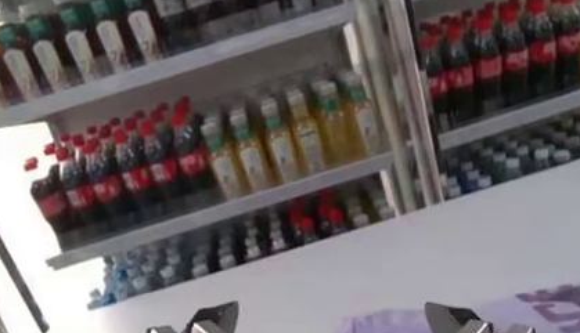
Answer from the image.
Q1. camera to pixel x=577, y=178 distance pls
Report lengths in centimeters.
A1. 55.4 cm.

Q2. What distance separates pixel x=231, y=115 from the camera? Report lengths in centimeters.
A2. 112.6 cm.

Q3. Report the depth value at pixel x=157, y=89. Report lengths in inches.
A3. 54.5 in.

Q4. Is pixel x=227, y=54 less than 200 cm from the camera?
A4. Yes.

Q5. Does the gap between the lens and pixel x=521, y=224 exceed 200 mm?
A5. Yes.

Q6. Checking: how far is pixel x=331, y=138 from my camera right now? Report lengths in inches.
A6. 44.4 in.

